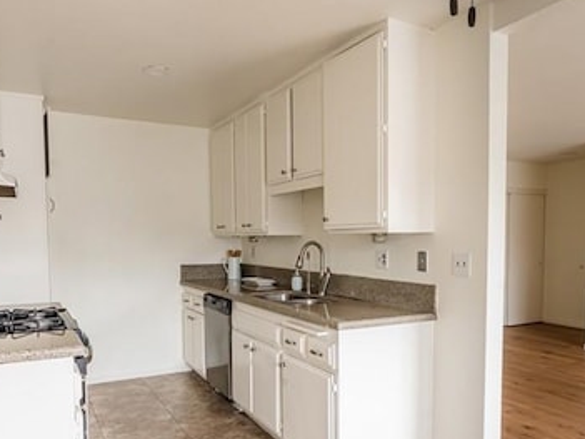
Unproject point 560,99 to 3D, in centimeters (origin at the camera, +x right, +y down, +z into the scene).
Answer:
(213, -94, 403)

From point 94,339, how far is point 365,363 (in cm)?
290

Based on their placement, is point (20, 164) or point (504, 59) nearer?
point (504, 59)

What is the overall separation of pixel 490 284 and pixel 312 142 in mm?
1397

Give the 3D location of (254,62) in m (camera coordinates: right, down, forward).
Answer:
(-0.22, -0.93, 3.19)

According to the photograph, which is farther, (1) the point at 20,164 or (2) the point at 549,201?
(2) the point at 549,201

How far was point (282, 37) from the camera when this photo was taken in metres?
2.81

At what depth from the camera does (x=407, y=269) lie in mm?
2817

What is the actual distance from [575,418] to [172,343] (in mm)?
3423

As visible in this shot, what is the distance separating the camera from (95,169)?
14.9ft

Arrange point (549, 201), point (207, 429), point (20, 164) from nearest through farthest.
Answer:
1. point (207, 429)
2. point (20, 164)
3. point (549, 201)

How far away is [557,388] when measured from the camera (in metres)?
4.09

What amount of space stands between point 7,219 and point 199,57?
194 centimetres

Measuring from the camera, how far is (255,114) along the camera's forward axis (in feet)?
12.8

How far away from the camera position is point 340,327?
235cm

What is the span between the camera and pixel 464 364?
2.40 metres

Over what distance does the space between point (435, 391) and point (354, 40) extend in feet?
6.23

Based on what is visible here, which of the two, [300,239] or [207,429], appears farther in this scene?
[300,239]

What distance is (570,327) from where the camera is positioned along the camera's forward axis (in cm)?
673

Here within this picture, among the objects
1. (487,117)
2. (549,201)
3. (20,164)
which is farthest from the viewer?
(549,201)

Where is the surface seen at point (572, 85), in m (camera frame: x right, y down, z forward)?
(2.03, -0.95, 3.68)

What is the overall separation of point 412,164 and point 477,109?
40cm

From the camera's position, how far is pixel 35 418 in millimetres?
1750
